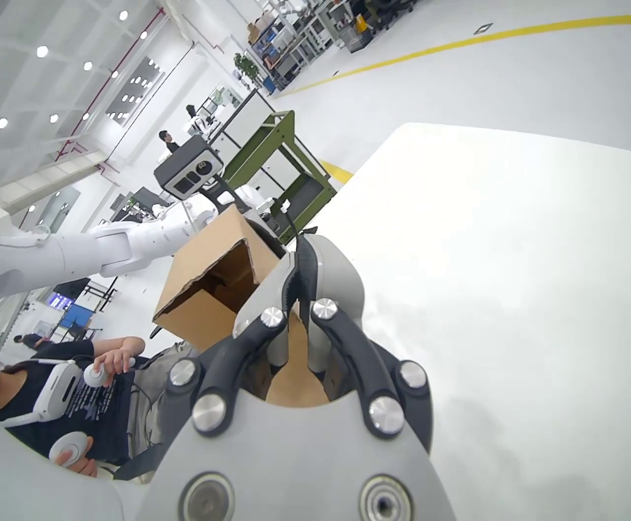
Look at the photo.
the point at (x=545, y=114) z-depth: 95.1 centimeters
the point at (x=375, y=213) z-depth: 50.7 centimeters
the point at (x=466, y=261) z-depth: 32.3 centimeters
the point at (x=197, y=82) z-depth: 476.7 centimeters
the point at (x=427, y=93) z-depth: 166.2 centimeters
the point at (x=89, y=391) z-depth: 59.3 centimeters
